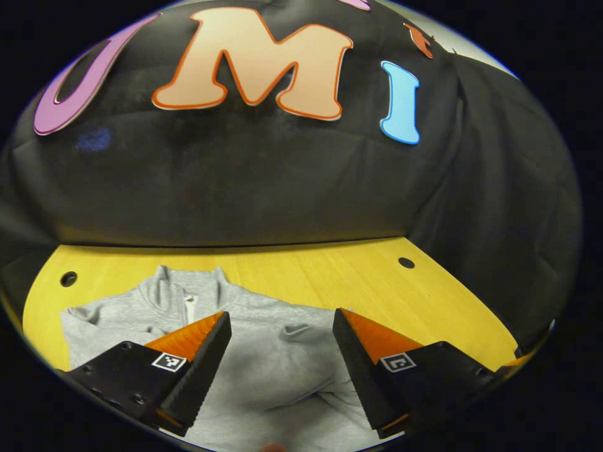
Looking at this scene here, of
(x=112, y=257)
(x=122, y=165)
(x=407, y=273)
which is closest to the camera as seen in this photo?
(x=122, y=165)

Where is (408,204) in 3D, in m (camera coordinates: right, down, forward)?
(0.351, -0.078, 0.589)

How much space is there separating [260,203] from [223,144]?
14.7 centimetres

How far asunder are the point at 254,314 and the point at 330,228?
1.027 feet

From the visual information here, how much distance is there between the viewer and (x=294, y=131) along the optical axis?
0.33m

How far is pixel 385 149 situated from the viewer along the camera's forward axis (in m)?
0.43

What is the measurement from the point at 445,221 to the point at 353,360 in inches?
30.74

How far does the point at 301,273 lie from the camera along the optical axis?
1.296 ft

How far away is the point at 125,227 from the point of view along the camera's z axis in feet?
0.95

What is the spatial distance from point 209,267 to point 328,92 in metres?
0.45

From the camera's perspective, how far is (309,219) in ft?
1.50

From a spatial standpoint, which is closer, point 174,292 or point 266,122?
point 174,292

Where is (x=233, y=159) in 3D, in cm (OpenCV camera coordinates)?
(-11.6, -13.2, 31.8)

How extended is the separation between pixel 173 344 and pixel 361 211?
505 mm

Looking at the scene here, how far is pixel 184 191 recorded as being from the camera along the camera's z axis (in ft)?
1.03

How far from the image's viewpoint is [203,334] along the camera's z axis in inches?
3.75

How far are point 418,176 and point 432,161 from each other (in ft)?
0.31

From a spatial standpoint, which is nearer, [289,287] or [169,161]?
[169,161]

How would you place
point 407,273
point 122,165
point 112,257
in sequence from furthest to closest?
point 407,273 > point 112,257 > point 122,165

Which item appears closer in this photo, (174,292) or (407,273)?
(174,292)

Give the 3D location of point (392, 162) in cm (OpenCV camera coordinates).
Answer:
(24.1, -18.7, 46.3)

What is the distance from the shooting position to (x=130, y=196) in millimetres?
267

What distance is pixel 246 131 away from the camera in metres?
0.30
